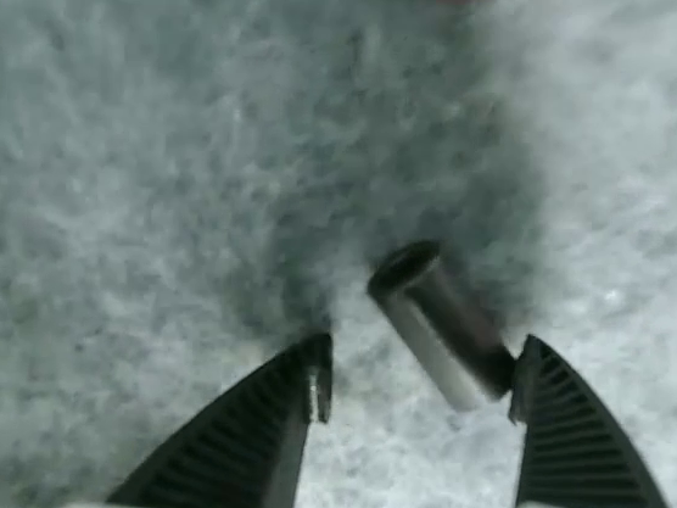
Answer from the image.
Between point x=203, y=475 and point x=465, y=7, what's the distance?
[a] 40 millimeters
[b] 108 millimeters
[c] 24 millimeters
[d] 65 millimeters

b

Estimate the true distance between point x=642, y=52 and point x=49, y=106.
[a] 395 millimeters
[b] 275 millimeters
[c] 134 millimeters
[d] 192 millimeters

c

is point x=132, y=374 closer than 70 millimeters to the camera
[a] Yes
[b] No

b

Looking at this photo, is point x=203, y=475 farther from the camera than point x=647, y=119?
[a] Yes
[b] No

b

is point x=642, y=52 closer than 59 millimeters to the camera
[a] No
[b] Yes

a

How far is point x=0, y=249 from me, looking through this camera?
[a] 264 millimeters
[b] 122 millimeters

b

Report the depth value at point x=49, y=106.
[a] 117 millimeters
[b] 234 millimeters

a

Find the distance between point x=465, y=7 and the camera.
[a] 69 millimeters
[b] 121 millimeters

b

